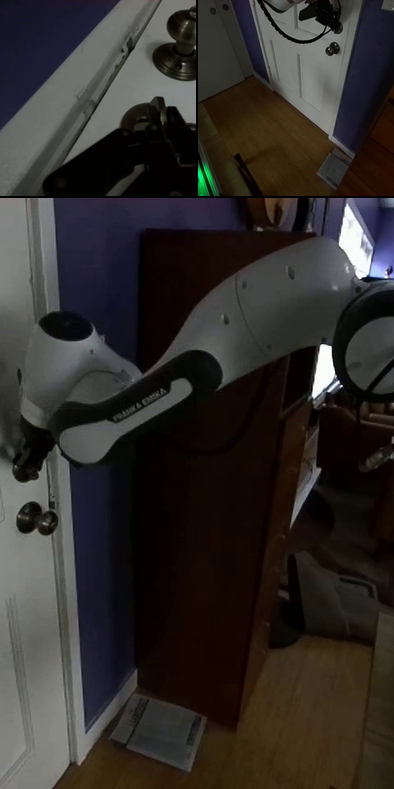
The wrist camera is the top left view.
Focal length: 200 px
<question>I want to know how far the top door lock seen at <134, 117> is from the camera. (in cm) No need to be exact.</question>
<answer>18 centimetres</answer>
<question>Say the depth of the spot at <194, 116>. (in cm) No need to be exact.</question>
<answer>19 centimetres</answer>
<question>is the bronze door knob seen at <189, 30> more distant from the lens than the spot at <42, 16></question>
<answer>no</answer>
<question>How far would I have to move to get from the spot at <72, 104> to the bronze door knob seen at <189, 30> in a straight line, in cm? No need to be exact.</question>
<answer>14 centimetres</answer>
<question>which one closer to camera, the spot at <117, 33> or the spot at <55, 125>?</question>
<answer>the spot at <55, 125></answer>
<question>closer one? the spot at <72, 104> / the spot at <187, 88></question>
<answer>the spot at <72, 104></answer>
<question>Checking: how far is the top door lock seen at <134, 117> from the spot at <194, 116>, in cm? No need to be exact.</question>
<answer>7 centimetres</answer>
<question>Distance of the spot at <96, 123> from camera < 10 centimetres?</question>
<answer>no</answer>
